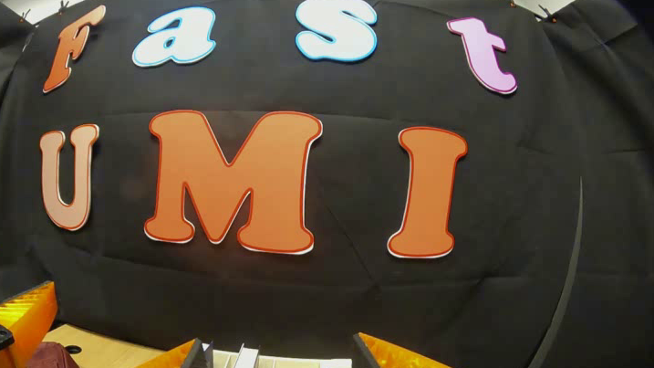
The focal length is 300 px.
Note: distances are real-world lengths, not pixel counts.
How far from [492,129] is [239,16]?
2.066 ft

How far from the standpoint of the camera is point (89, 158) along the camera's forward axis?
51.4cm

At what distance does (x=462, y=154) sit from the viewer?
22.33 inches

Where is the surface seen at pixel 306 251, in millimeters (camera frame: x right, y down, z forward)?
(-37, 148, 557)

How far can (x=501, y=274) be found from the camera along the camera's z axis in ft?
2.019

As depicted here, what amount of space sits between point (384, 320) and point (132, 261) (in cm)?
61.0

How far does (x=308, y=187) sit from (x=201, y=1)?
0.605m

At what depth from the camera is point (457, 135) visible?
56.4 centimetres

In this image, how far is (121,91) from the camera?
529mm

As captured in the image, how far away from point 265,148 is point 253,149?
0.079 ft

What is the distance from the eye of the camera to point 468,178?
0.573 meters

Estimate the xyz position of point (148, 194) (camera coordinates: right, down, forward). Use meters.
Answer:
(-0.367, 0.016, 0.529)

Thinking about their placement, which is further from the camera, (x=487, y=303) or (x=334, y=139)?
(x=487, y=303)

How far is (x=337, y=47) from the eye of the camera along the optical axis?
0.563 metres

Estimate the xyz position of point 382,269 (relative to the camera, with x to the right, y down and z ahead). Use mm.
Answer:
(121, 196, 579)

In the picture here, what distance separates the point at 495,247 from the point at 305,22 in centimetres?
71.0

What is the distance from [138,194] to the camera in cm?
52.8

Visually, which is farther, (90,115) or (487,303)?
(487,303)

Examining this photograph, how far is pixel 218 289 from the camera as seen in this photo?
563mm

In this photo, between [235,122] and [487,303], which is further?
[487,303]

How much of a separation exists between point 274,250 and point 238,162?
0.205 metres
